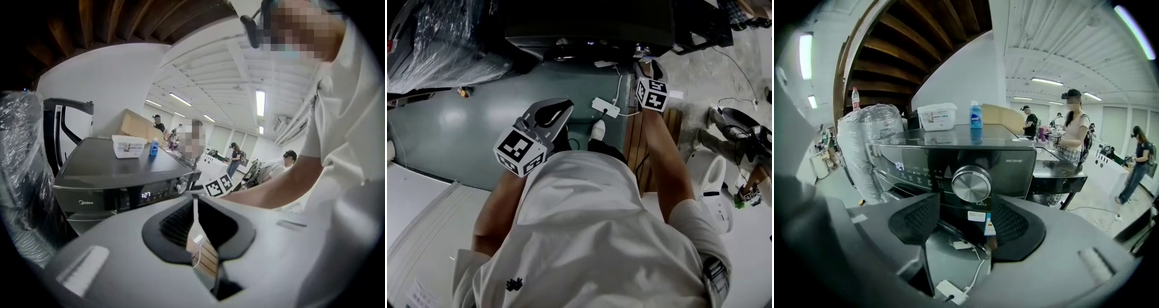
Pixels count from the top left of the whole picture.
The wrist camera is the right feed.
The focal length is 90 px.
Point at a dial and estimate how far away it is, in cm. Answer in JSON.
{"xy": [971, 183], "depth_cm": 13.3}
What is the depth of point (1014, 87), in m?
3.68
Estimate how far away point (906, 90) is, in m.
1.32
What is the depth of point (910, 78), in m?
1.13
